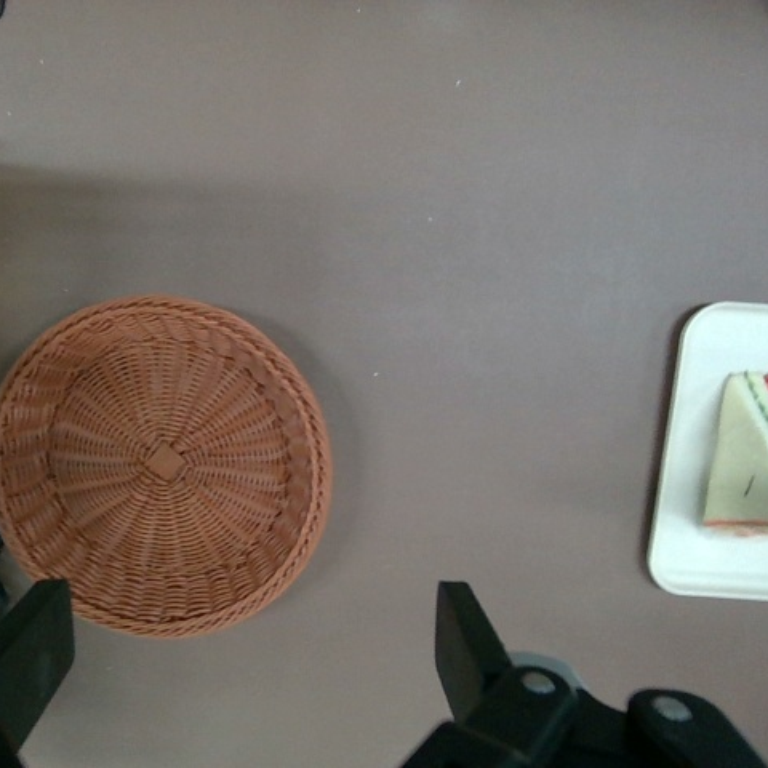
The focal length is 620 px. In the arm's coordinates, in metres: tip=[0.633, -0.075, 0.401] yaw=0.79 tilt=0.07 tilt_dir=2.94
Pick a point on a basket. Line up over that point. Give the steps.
Basket: pixel (160, 471)
Where the gripper would land: (304, 412)
Offset right in the picture ≈ -0.131 m
Offset up in the picture ≈ -0.058 m
Picture right, in the arm's axes = (cos(yaw), sin(yaw)) = (cos(0.79), sin(0.79)) = (0.704, 0.710)
Picture up, in the arm's axes = (-sin(yaw), cos(yaw)) = (-0.710, 0.704)
Move = offset right * picture right + offset up * picture up = -0.131 * (0.704, 0.710) + (-0.058) * (-0.710, 0.704) = (-0.051, -0.134) m
Goal = tip + move = (0.633, -0.075) + (-0.051, -0.134) = (0.582, -0.209) m
Distance to move = sqrt((-0.051)^2 + (-0.134)^2) = 0.143 m
Lined up already (within 0.02 m)? 0.143 >= 0.02, so no
